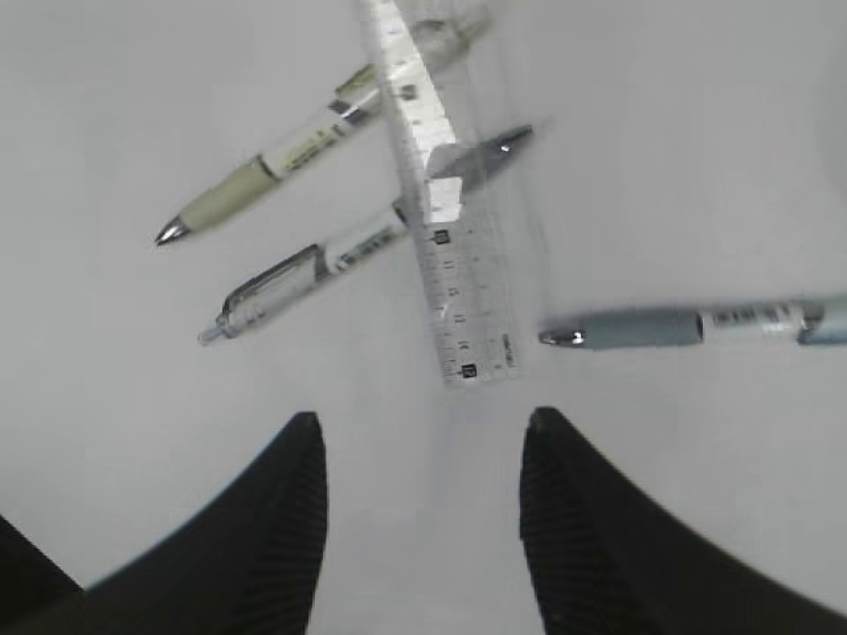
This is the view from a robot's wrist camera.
Q: Which way to the blue-grey pen at (688, 324) from the tool tip, left or right?
A: right
Q: Move the end effector until it points at the green-barrelled pen at (285, 159) — how far in each direction, sideways and vertical (centimetres)? Digits only. Count right and down as positive.
A: [-4.6, -2.0]
Q: How far must you still advance to be level with the blue-grey pen at (688, 324) (centimetres)? Digits only.
A: 10.1
